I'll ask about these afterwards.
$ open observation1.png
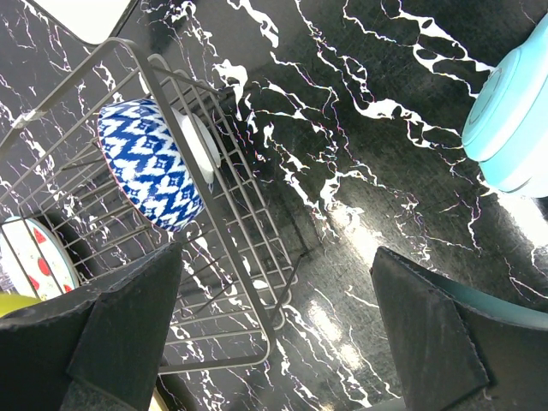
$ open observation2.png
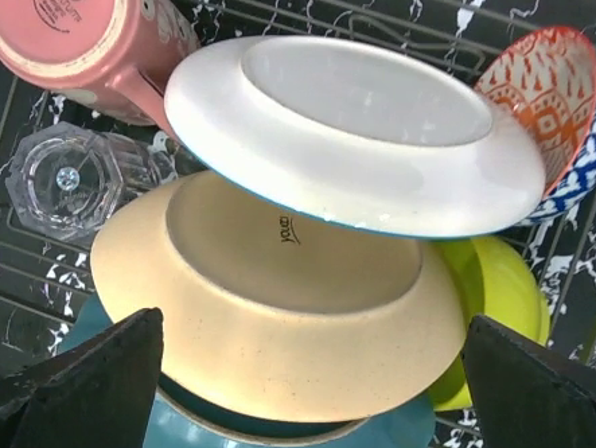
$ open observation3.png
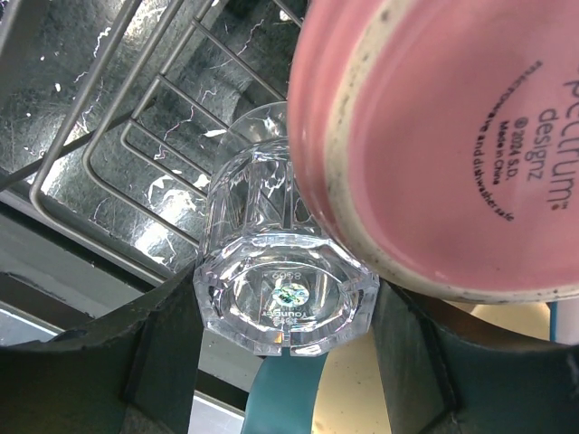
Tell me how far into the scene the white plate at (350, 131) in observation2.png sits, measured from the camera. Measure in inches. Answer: 9.0 in
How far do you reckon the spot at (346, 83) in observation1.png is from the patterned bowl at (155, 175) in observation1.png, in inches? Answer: 6.5 in
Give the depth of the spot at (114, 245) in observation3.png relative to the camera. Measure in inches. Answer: 10.8 in
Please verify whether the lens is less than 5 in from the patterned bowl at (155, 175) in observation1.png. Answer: no
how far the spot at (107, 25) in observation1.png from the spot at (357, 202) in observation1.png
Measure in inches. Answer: 11.2 in
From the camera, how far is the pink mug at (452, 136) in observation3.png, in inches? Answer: 2.2 in
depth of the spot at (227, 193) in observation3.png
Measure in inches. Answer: 5.0 in
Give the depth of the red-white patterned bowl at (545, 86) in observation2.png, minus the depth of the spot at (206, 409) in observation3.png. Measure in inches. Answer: -4.6 in
